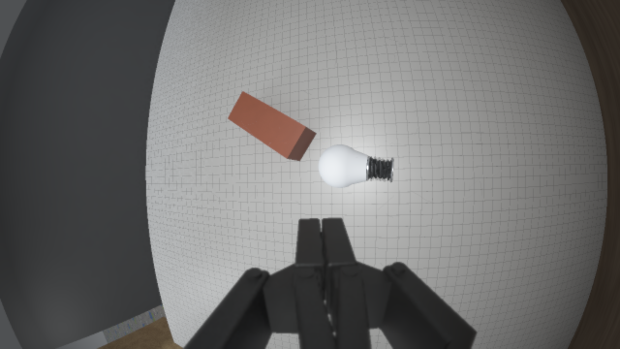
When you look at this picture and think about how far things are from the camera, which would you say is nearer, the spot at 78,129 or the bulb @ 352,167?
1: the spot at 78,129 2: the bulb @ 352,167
2
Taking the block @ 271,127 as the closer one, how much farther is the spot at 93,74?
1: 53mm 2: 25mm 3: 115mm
3
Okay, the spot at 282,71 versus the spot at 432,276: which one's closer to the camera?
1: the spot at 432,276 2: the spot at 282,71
1
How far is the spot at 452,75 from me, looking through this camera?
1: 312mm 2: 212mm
2
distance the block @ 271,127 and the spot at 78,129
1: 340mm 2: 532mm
2
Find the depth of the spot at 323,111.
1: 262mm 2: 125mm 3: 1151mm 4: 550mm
1
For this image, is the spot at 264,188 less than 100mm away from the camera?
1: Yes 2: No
2
